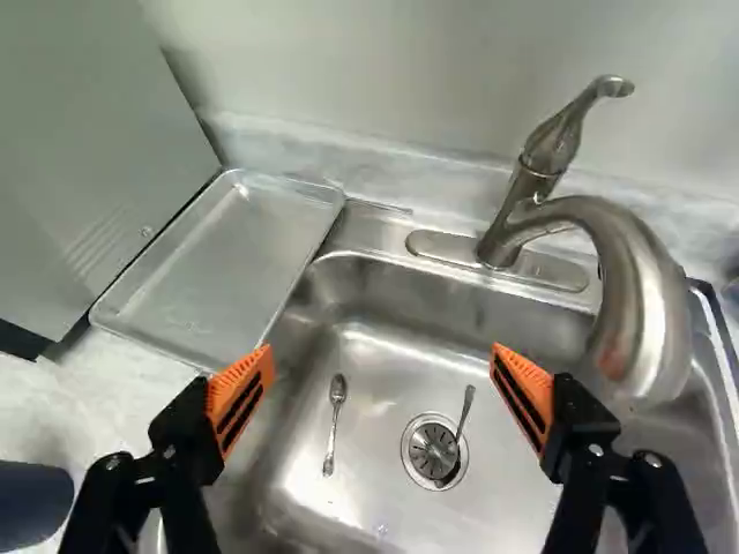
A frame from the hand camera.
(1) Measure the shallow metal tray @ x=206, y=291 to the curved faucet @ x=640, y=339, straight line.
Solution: Estimated: 44 cm.
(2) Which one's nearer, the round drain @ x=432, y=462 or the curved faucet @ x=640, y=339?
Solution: The curved faucet is closer.
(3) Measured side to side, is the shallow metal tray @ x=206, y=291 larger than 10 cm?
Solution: Yes
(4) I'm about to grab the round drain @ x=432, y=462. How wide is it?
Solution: About 9 cm.
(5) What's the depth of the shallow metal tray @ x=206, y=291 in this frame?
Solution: 37 cm from the camera.
